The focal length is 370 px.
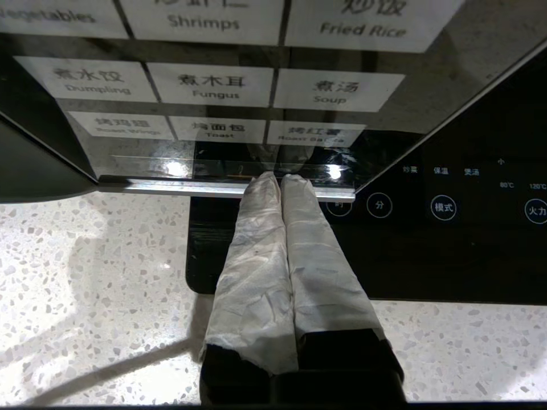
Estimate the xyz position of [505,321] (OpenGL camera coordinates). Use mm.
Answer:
(105, -53, -176)

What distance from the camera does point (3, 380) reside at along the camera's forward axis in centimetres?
16.3

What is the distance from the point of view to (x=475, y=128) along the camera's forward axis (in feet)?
0.628

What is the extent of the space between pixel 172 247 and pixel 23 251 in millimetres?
76

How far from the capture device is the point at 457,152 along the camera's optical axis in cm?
18.7

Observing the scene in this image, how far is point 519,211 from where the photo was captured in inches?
7.30

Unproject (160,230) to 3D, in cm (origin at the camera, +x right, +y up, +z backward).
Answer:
(-5.8, -1.3, -18.4)

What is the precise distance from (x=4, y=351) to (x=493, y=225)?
23.9 centimetres

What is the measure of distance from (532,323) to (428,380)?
5.3 centimetres

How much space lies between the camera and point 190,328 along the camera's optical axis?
17.5cm

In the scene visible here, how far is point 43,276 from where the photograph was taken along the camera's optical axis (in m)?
0.174

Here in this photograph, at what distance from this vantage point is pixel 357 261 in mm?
180

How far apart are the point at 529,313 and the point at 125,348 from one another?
188mm

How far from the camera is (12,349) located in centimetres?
16.6

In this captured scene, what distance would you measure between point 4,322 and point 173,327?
8.3 centimetres

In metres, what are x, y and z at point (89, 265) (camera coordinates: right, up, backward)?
(-0.092, -0.030, -0.177)

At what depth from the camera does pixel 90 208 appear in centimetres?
18.3
